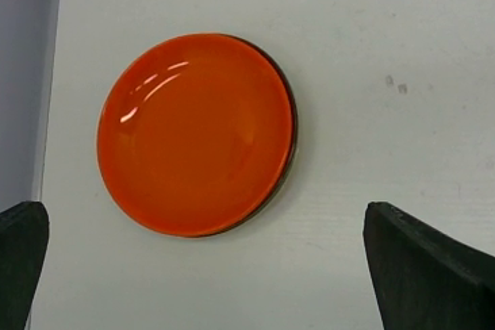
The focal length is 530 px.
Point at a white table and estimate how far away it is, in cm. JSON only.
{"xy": [438, 27], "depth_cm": 36.4}
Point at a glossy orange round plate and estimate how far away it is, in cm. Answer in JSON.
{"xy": [194, 133], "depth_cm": 40.8}
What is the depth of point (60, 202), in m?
0.453
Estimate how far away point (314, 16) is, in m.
0.400
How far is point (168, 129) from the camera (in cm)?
41.7
